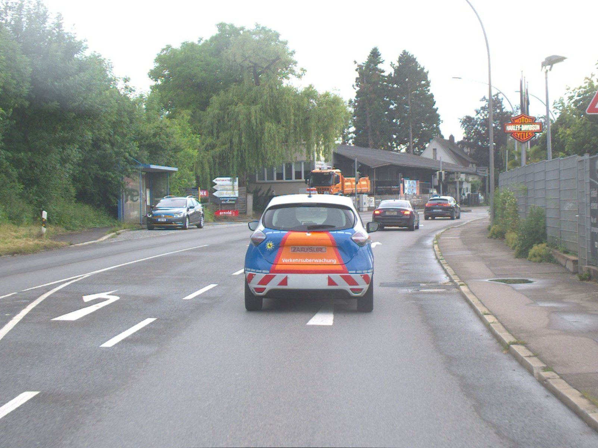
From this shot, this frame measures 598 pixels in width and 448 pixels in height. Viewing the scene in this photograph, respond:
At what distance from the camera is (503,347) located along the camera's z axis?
43.7 feet

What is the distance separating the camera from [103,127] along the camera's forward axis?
58911mm

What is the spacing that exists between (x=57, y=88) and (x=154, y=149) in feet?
52.8

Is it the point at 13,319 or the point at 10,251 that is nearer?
the point at 13,319

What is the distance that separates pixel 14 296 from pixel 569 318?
815 centimetres

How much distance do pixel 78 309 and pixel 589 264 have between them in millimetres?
10541

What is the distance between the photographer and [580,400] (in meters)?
9.31

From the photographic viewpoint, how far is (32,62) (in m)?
45.7

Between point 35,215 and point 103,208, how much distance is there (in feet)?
40.5

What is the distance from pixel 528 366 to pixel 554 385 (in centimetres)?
138

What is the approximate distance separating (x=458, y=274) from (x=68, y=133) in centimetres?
2966

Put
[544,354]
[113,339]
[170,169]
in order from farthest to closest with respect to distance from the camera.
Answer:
[170,169] → [113,339] → [544,354]

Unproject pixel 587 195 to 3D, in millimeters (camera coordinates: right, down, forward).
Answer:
(5352, -537, 23792)

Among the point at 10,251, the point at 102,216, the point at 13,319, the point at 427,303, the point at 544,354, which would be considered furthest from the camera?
the point at 102,216

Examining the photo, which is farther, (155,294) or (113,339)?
(155,294)

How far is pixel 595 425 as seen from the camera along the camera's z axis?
8.61 m

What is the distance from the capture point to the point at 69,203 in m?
49.3

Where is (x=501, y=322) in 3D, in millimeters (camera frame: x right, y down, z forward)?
(2367, 1137, 14981)

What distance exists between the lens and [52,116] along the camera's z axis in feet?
163

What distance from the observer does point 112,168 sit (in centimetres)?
5919

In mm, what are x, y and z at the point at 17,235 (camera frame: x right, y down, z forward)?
(-8604, 355, 39038)

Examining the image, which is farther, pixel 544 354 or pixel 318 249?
pixel 318 249

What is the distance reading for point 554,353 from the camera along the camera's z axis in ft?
39.4
